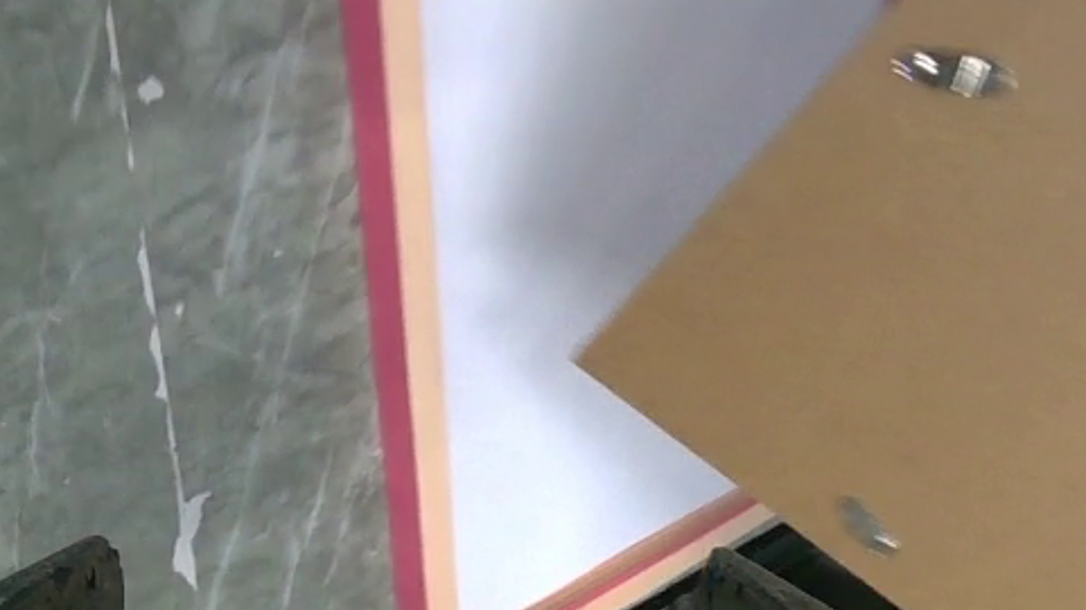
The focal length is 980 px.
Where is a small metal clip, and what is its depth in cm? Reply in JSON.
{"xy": [944, 68], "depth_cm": 23.1}
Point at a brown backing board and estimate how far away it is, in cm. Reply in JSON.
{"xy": [1023, 315], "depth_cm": 23.9}
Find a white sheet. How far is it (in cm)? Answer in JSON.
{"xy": [637, 21], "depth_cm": 37.7}
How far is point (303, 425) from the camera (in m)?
0.327
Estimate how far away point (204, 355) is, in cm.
29.7
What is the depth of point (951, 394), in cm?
24.9
